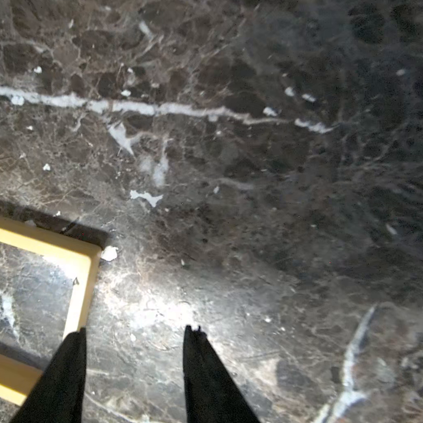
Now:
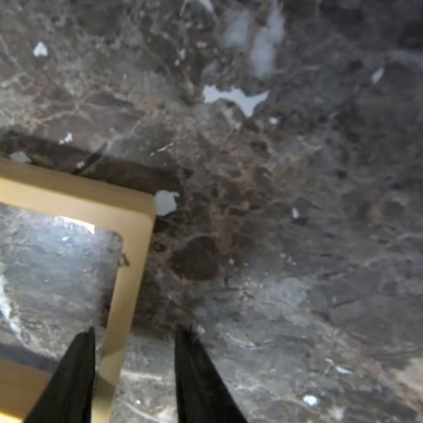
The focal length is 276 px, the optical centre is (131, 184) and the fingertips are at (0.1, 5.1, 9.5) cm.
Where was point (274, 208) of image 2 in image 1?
[170, 258]
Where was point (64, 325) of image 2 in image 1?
[47, 332]
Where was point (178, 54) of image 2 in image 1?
[116, 173]
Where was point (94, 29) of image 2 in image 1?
[74, 159]
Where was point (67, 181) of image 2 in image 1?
[56, 237]
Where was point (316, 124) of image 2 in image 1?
[188, 212]
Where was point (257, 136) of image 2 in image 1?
[158, 217]
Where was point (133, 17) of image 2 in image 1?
[94, 155]
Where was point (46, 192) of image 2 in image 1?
[43, 243]
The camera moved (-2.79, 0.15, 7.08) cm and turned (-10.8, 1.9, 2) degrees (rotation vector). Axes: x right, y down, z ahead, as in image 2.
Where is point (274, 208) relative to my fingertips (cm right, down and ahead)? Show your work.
In image 1: (170, 258)
Lens distortion: small
With the camera's turn undone = (170, 258) rotated by (10.8, -1.9, -2) degrees = (161, 203)
Disparity in x = 161 − 274 = -113 px
Pixels from centre = 161 − 131 = 30 px
Depth = (focal length × move right − pixels from centre × move ahead) ÷ disparity = (276 × (-2.79) − 30 × 7.08) ÷ (-113) = (-770.04 − 212.4) ÷ (-113) = -982.44 ÷ (-113) = 8.7 cm
Right of the camera = (x − centre x) × depth ÷ focal length = (274 − 131) × 8.7 ÷ 276 = 4.5 cm
Down from the camera = (y − centre y) × depth ÷ focal length = (208 − 184) × 8.7 ÷ 276 = 0.8 cm
Offset = (right, down, depth) − fingertips = (4.5, 0.8, 8.7) − (0.1, 5.1, 9.5) = (4.4, -4.3, -0.8) cm
Between the fingers? no
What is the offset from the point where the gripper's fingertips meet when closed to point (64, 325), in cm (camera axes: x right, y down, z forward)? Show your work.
In image 1: (47, 332)
Lens distortion: small
With the camera's turn undone = (47, 332) rotated by (10.8, -1.9, -2) degrees = (48, 274)
Disparity in y = 274 − 325 = -51 px
Pixels from centre = 274 − 184 = 90 px
Depth = (focal length × move down − pixels from centre × move ahead) ÷ disparity = (276 × 0.15 − 90 × 7.08) ÷ (-51) = (41.4 − 637.2) ÷ (-51) = -595.8 ÷ (-51) = 11.7 cm
Right of the camera ≈ -2.9 cm
Down from the camera ≈ 5.6 cm
Offset = (right, down, depth) − fingertips = (-2.9, 5.6, 11.7) − (0.1, 5.1, 9.5) = (-3.0, 0.5, 2.2) cm
Between the fingers? no
